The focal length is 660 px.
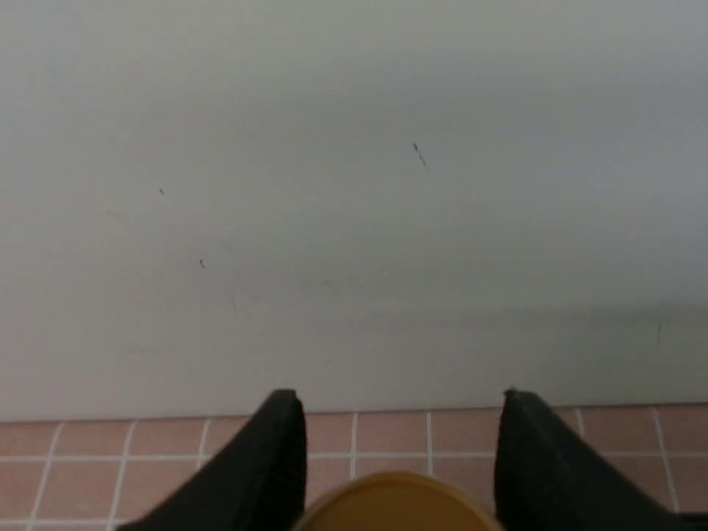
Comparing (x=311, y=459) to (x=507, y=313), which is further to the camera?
(x=311, y=459)

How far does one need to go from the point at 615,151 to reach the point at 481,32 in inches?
2.83

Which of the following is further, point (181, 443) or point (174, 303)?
point (181, 443)

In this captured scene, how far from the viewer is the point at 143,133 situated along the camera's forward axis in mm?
244

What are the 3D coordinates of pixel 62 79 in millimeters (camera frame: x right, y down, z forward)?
(-96, -61, 227)

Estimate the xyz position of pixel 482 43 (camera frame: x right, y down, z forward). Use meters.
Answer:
(0.040, -0.069, 0.205)

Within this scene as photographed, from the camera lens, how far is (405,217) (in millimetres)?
271

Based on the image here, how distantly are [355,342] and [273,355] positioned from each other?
0.155 feet

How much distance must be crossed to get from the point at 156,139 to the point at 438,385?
0.224 metres

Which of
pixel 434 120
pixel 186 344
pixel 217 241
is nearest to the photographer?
pixel 434 120

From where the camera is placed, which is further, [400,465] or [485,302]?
[400,465]

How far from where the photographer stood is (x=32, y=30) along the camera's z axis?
21.3 centimetres

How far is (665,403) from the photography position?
40.4cm

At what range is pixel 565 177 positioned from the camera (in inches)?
9.80

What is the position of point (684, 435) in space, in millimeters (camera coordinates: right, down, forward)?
(202, 104, 396)

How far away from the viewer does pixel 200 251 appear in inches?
11.62

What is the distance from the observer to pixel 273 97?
227 mm

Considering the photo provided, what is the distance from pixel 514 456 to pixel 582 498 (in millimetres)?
25

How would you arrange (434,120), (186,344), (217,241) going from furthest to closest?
(186,344) → (217,241) → (434,120)

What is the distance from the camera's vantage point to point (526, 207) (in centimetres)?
26.3

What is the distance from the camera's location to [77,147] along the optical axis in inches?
9.87

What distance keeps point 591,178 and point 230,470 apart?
20.2cm

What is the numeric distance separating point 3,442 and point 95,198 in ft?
0.798
